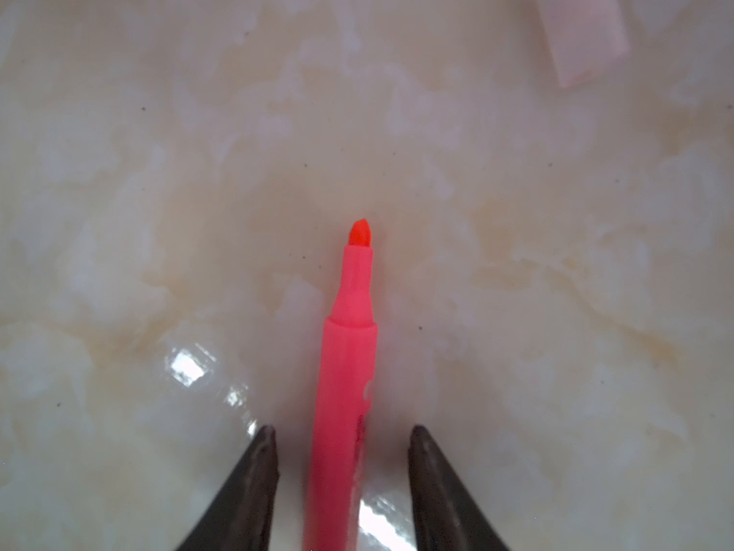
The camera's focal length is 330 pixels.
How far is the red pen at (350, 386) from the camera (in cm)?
8.4
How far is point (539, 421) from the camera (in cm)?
9.5
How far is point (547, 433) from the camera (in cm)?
9.5
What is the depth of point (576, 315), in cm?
9.3
